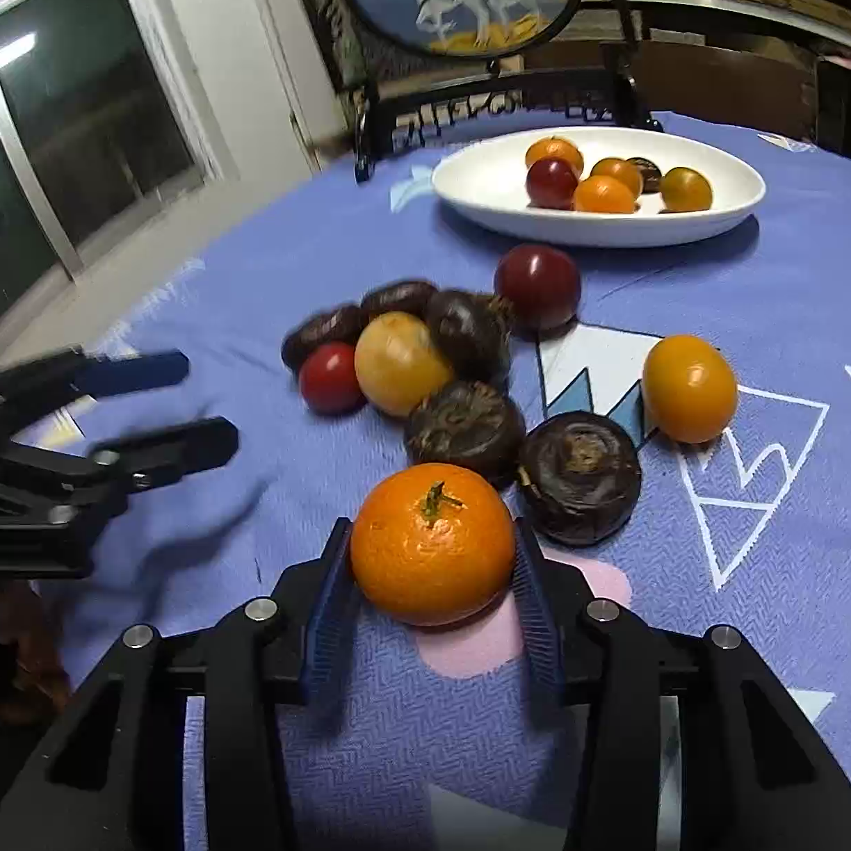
Would a gripper moving from the orange located at 432,548 to the dark fruit located at 579,466 need to go rightward in the frame?
yes
Suppose someone mistakenly exchanged the positions of the dark fruit located at 579,466 and the orange located at 432,548. Would the orange located at 432,548 end up on the left or right of the dark fruit located at 579,466 from this camera's view?
right
